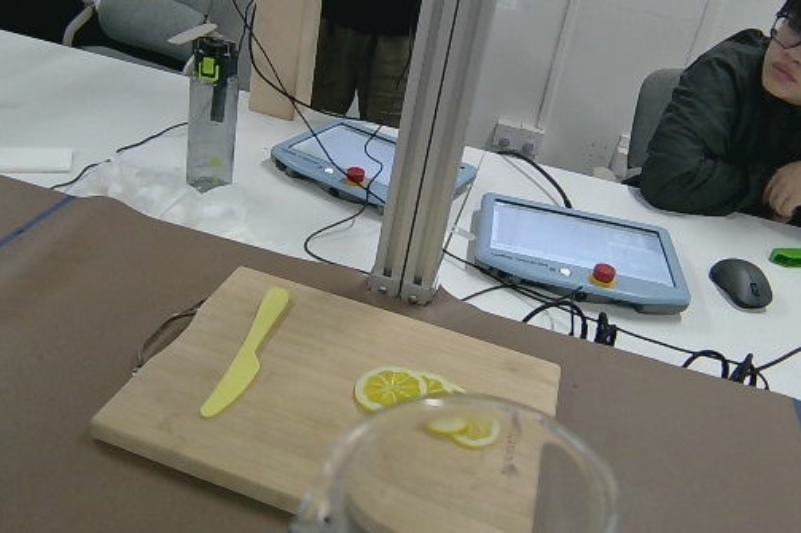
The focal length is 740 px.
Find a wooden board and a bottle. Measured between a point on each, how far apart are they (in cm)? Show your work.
Wooden board: at (265, 449), depth ≈ 54.2 cm
Bottle: at (215, 54), depth ≈ 101.3 cm
Gap across the image ≈ 40.5 cm
Depth gap = 101.3 - 54.2 = 47.1 cm
Straight-line distance = √(gap across the image² + depth gap²) = √(40.5² + 47.1²) = 62.1 cm
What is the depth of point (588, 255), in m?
1.074
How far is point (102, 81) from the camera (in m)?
1.449
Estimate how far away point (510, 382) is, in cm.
65.0
